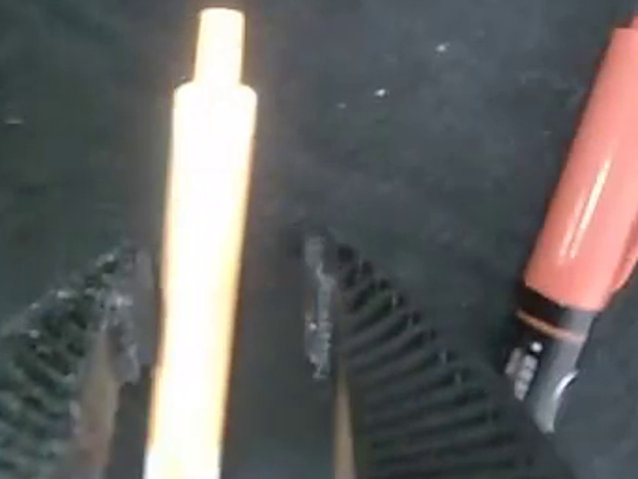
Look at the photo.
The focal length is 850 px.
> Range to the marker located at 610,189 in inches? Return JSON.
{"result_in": 4.9}
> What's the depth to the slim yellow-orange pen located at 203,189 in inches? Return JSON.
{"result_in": 4.6}
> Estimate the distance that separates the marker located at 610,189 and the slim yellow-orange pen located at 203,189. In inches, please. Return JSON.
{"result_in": 2.3}
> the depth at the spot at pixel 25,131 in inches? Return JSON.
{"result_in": 4.6}
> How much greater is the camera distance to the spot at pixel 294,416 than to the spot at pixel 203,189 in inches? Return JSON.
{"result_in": 0.8}
